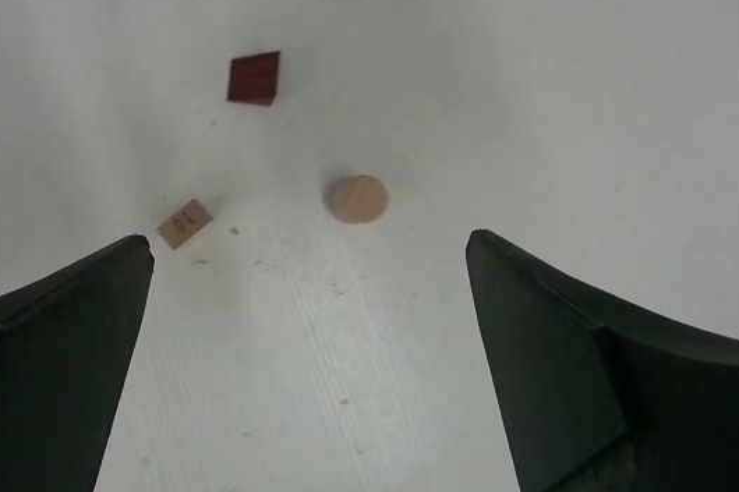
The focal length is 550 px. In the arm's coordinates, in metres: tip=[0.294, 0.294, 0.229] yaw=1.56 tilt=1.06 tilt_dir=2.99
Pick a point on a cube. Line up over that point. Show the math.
Cube: at (254, 77)
Spot straight below the gripper: (242, 259)
Offset right in the image ~ 0.004 m
Offset up in the image ~ 0.113 m
Image right, in the arm's axes = (cos(yaw), sin(yaw)) = (cos(1.56), sin(1.56)) = (0.011, 1.000)
Image up, in the arm's axes = (-sin(yaw), cos(yaw)) = (-1.000, 0.011)
Move = offset right * image right + offset up * image up = 0.004 * (0.011, 1.000) + 0.113 * (-1.000, 0.011) = (-0.113, 0.005) m
New position = tip + move = (0.294, 0.294) + (-0.113, 0.005) = (0.181, 0.299) m
Distance to move = sqrt((-0.113)**2 + 0.005**2) = 0.113 m
Lined up before the move (within 0.02 m)? 0.113 >= 0.02, so no
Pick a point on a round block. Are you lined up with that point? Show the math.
Round block: at (356, 198)
Spot straight below the gripper: (242, 259)
Offset right in the image ~ 0.066 m
Offset up in the image ~ 0.036 m
Image right, in the arm's axes = (cos(yaw), sin(yaw)) = (cos(1.56), sin(1.56)) = (0.011, 1.000)
Image up, in the arm's axes = (-sin(yaw), cos(yaw)) = (-1.000, 0.011)
Move = offset right * image right + offset up * image up = 0.066 * (0.011, 1.000) + 0.036 * (-1.000, 0.011) = (-0.035, 0.066) m
New position = tip + move = (0.294, 0.294) + (-0.035, 0.066) = (0.259, 0.360) m
Distance to move = sqrt((-0.035)**2 + 0.066**2) = 0.075 m
Lined up (within 0.02 m)? 0.075 >= 0.02, so no
